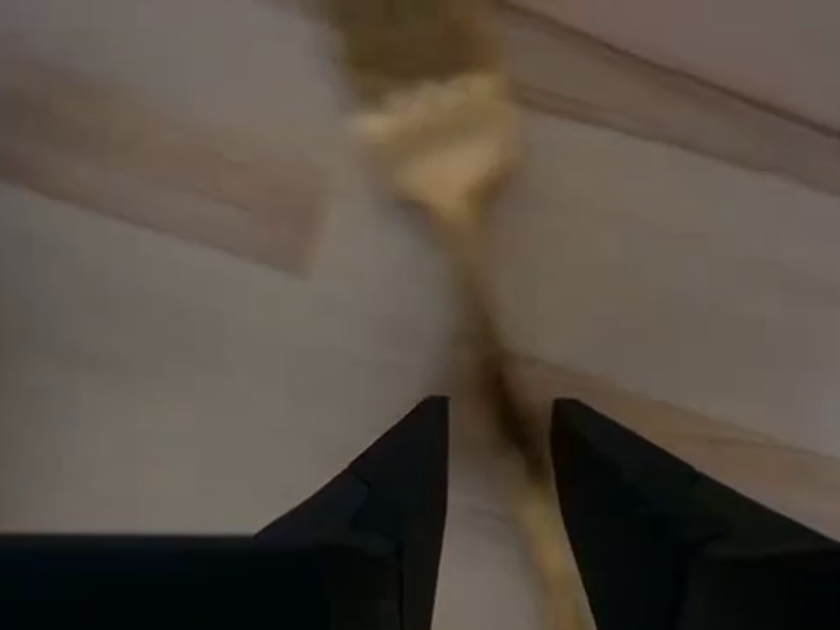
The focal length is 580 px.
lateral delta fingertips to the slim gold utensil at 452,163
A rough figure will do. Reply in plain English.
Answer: The horizontal offset in the image from the tool tip to the slim gold utensil at 452,163 is 1cm to the left.
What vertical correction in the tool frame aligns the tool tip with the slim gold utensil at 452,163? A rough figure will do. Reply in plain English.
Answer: The up/down move of the end effector in its own frame that lines it up with the slim gold utensil at 452,163 is 5cm up.
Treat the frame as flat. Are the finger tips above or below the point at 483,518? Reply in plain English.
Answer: The finger tips appear above the point at 483,518 in the frame.
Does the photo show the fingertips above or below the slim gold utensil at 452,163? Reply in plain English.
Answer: The fingertips appear below the slim gold utensil at 452,163 in the photo.
